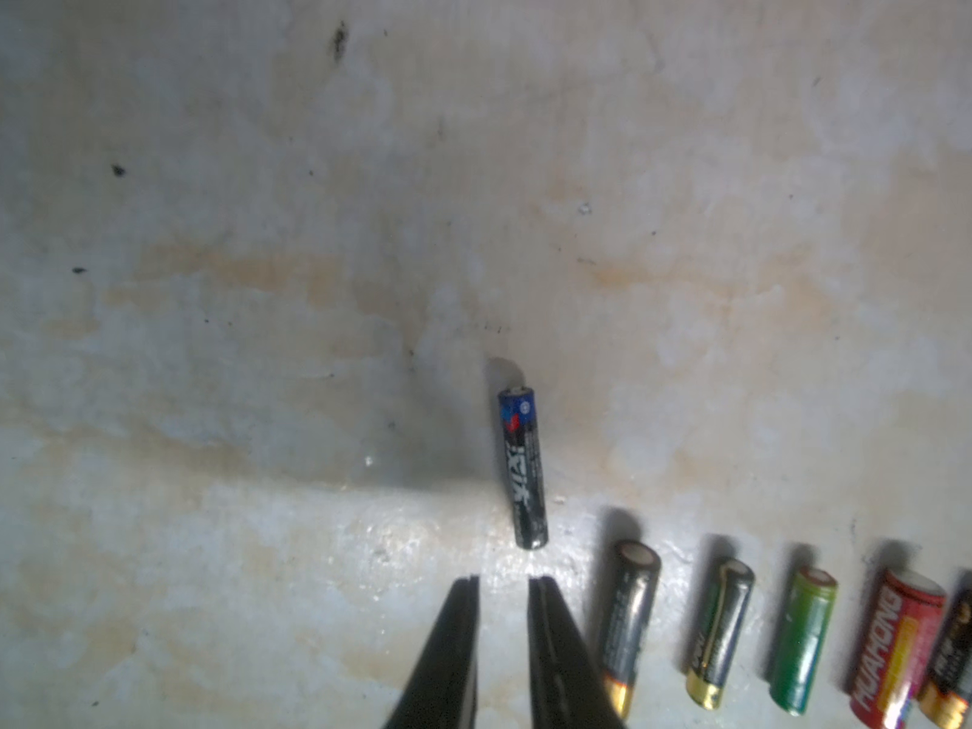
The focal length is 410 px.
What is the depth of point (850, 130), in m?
0.110
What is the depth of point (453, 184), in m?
0.106
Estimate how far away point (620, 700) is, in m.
0.119
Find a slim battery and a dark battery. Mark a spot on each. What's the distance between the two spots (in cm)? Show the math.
Slim battery: pixel (733, 578), depth ≈ 11.9 cm
Dark battery: pixel (519, 408), depth ≈ 10.9 cm
Offset across the image ≈ 7.9 cm
Depth offset = 11.9 - 10.9 = 1.0 cm
Straight-line distance = √(offset across the image² + depth offset²) = √(7.9² + 1.0²) = 8.0 cm
